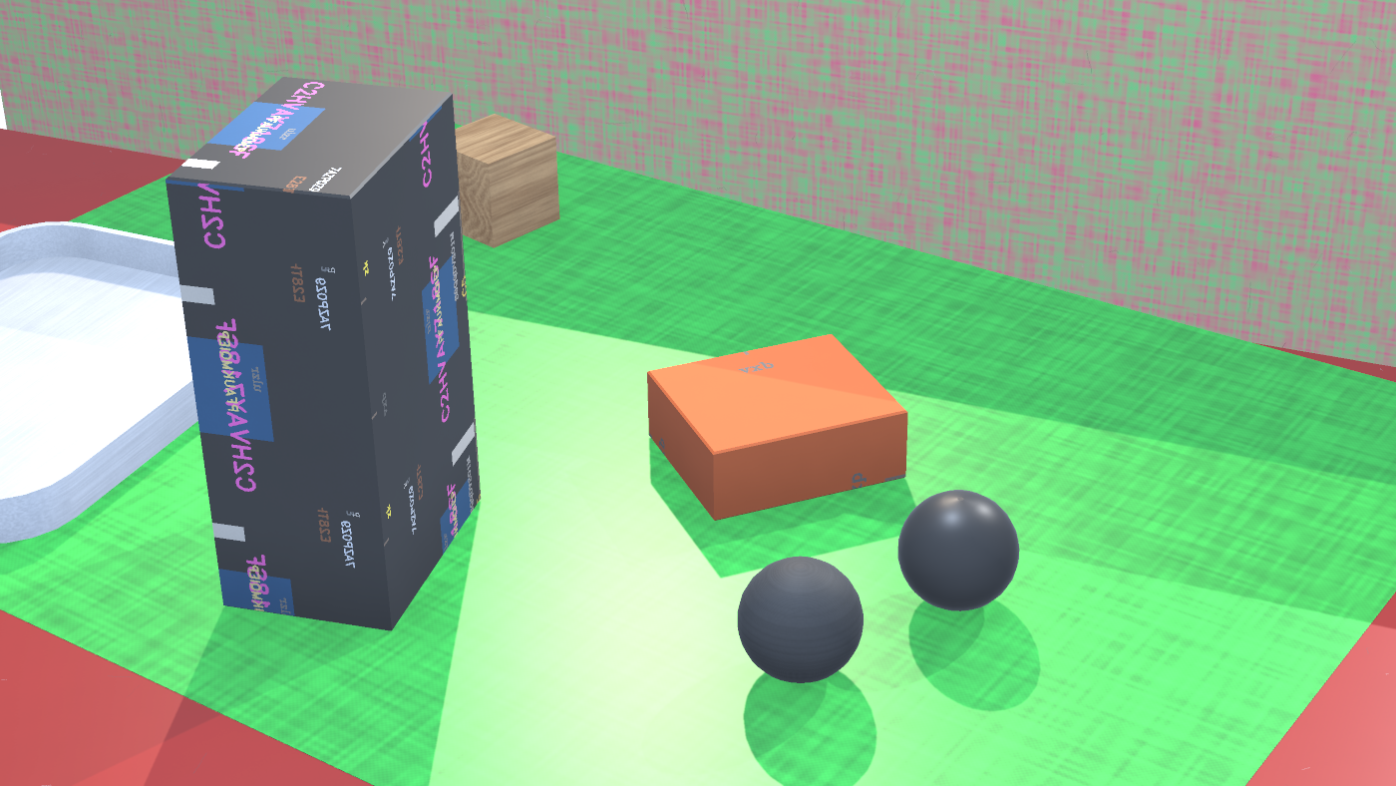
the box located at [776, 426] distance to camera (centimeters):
90
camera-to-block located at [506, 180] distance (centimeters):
110
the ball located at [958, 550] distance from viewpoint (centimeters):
81
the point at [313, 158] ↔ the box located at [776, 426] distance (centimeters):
22
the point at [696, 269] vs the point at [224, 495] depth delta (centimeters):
26
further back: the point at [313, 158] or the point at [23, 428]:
point at [23, 428]
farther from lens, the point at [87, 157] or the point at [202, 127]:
point at [202, 127]
